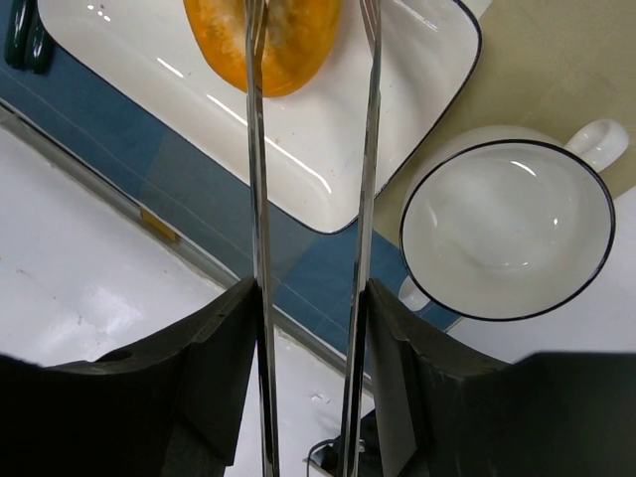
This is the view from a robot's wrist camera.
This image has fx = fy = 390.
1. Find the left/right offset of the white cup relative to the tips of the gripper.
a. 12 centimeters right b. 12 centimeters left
a
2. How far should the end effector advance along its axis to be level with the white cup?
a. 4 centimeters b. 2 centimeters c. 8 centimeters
c
